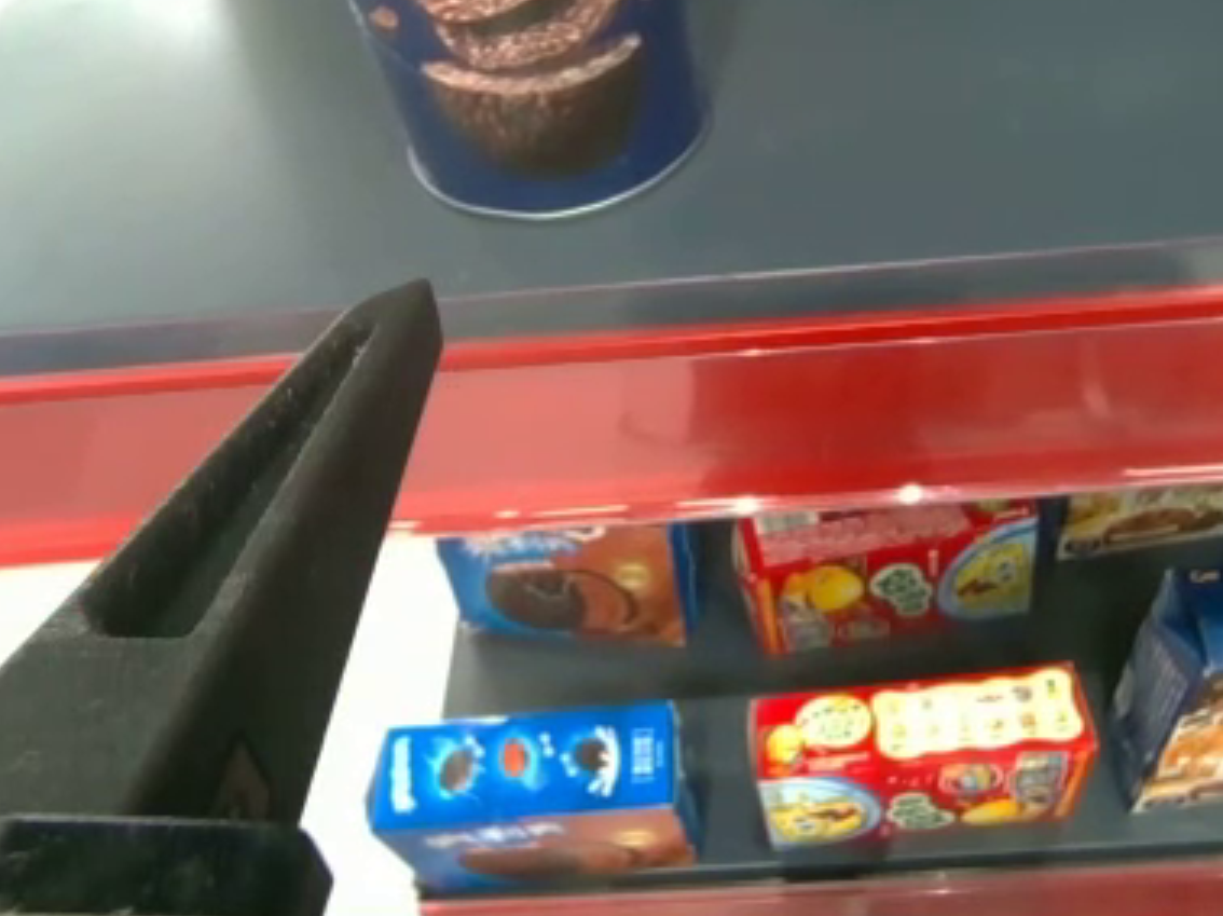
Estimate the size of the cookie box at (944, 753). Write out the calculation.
Physical span ≈ 14.7 cm
Endpoints: (758, 775), (1095, 737)
Span in pixels = √((1095 - 758)² + (775 - 737)²) = 339 px
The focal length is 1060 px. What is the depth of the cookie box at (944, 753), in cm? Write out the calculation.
Depth = focal length · physical span / span in pixels = 1060 · 14.7 / 339 = 46.0 cm
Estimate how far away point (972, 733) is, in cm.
45.7
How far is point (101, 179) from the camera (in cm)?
23.7
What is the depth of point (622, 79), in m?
0.200
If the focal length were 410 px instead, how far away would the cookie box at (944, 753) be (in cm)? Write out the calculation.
Depth = focal length · physical span / span in pixels = 410 · 14.7 / 339 = 17.8 cm
